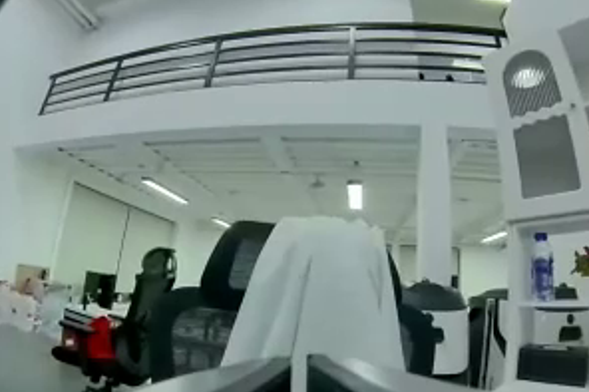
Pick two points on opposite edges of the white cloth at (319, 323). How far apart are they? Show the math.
Actual size: about 27.3 cm
Endpoints: (246, 296), (403, 354)
Size in the image = sqrt((403 - 246)^2 + (354 - 296)^2) = 167 px
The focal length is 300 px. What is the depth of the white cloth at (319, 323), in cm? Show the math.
Distance from the camera = focal length * actual size / size in the image = 300 * 27.3 / 167 = 49.0 cm
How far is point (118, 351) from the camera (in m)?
1.47
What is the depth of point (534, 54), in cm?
84.1
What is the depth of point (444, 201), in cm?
229.8
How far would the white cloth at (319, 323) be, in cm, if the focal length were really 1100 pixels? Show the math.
Distance from the camera = focal length * actual size / size in the image = 1100 * 27.3 / 167 = 179.8 cm
